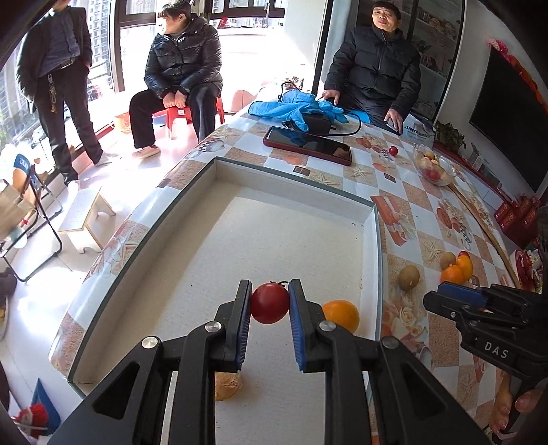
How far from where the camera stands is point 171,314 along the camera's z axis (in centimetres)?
15.5

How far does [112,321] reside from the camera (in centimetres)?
13.0

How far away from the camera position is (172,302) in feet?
0.531

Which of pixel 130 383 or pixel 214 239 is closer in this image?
pixel 130 383

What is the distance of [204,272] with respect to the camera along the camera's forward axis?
18.4 centimetres

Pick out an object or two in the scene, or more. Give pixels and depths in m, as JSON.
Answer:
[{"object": "small red tomato", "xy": [270, 303], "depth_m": 0.107}, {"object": "shallow box tray", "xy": [375, 246], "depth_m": 0.190}, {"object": "walnut", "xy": [227, 386], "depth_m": 0.109}]

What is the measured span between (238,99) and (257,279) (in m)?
1.769

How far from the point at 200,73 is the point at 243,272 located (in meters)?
1.249

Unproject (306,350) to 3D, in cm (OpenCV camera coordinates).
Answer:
(1.4, 4.2, 6.7)

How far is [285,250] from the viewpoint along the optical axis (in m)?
0.210

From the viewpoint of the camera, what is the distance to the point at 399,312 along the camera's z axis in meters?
0.177

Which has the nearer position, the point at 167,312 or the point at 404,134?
the point at 167,312

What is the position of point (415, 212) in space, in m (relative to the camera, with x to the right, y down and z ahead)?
(0.239, -0.034, 0.283)

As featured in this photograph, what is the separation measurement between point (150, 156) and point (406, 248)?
1508 mm

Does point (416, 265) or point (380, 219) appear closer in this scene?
point (416, 265)

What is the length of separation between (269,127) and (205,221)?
0.275 m

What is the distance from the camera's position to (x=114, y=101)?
111.7 centimetres

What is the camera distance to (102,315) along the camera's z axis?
0.387ft
